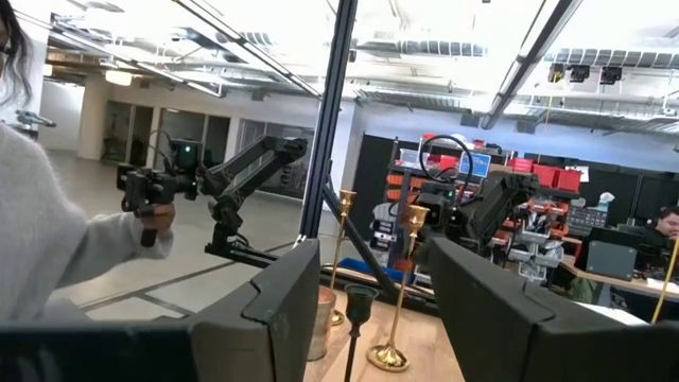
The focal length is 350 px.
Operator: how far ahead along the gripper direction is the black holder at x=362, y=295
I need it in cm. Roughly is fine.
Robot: The remaining forward travel before the fingers are even with the black holder at x=362, y=295 is 18 centimetres.
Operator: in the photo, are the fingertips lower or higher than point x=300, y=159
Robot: In the photo, the fingertips appear lower than point x=300, y=159.
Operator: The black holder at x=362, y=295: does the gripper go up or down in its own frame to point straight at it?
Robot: For pointing at the black holder at x=362, y=295, the required vertical shift in the tool frame is down.
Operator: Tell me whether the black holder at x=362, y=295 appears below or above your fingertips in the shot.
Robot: The black holder at x=362, y=295 appears below the fingertips in the shot.
